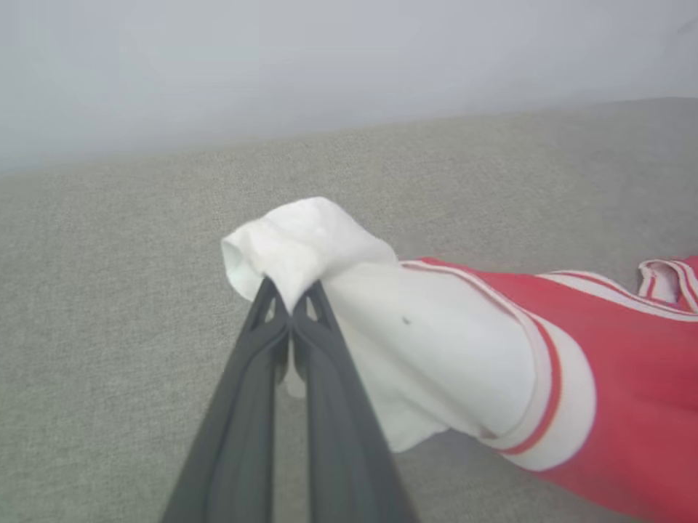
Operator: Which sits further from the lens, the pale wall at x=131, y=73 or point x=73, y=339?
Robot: The pale wall at x=131, y=73.
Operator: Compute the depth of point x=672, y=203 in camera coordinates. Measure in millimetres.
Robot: 331 mm.
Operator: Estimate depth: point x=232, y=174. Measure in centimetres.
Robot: 29.9 cm.
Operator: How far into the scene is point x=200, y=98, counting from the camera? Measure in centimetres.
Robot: 41.6 cm.
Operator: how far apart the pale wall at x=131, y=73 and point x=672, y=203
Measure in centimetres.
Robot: 55.2 cm.
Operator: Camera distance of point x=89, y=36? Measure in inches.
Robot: 12.7 in.
